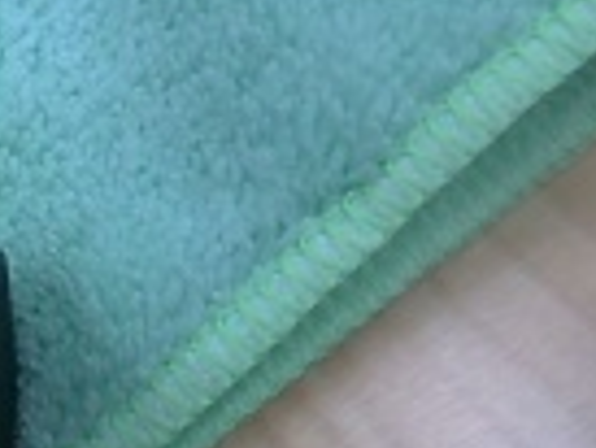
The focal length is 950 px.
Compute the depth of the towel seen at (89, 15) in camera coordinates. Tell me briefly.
Depth: 0.097 m.
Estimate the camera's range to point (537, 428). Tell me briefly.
Estimated at 0.103 m.
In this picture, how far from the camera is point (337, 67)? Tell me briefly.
Maybe 0.089 m.
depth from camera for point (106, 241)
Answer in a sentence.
It's 0.090 m away.
